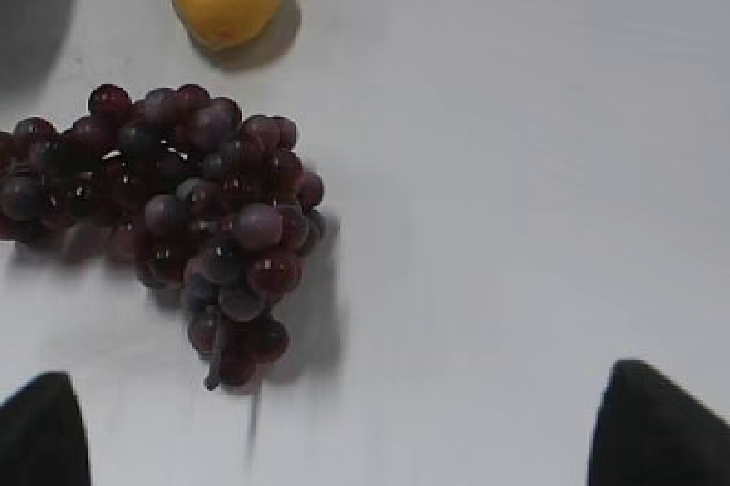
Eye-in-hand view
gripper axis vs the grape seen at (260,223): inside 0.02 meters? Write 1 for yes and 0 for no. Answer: 0
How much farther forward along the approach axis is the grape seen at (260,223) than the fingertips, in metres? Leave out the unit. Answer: 0.20
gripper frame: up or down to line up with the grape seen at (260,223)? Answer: down
